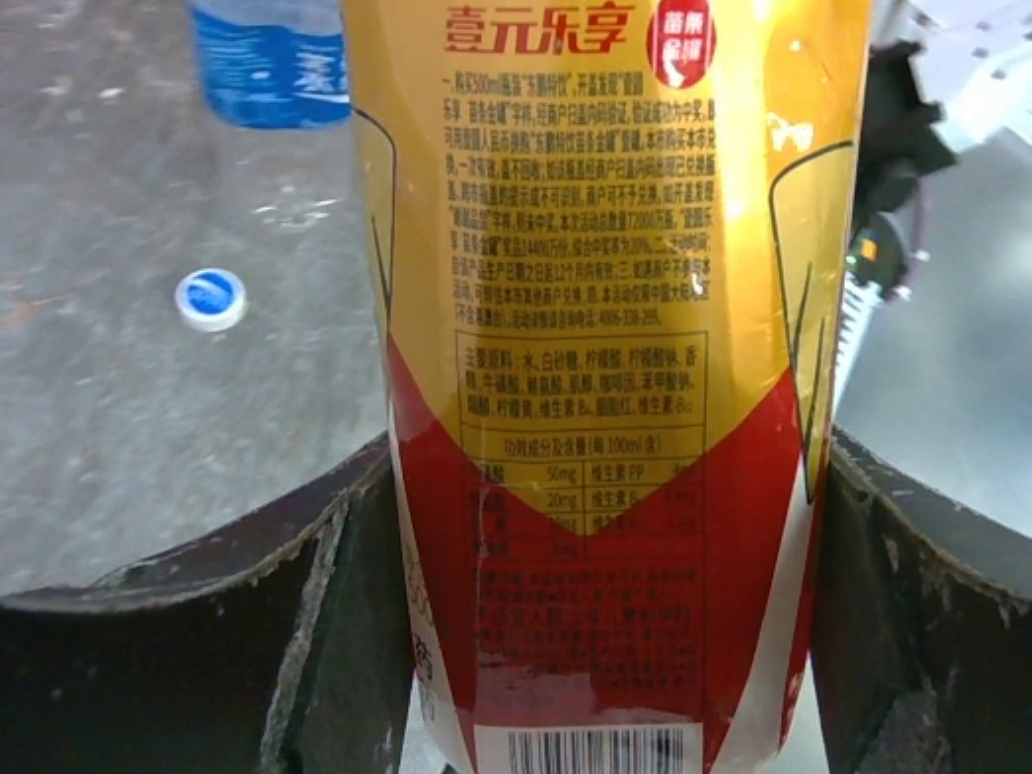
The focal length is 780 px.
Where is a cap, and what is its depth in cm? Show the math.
Position in the image: (210, 297)
Edges: (211, 269), (211, 330)
Size in the image = 330 − 269 = 61 px
Actual size ≈ 3.2 cm
Distance from the camera = focal length × actual size / size in the image = 780 × 3.2 / 61 = 40.9 cm
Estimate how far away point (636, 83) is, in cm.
7.6
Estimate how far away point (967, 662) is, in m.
0.079
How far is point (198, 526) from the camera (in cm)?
37.4
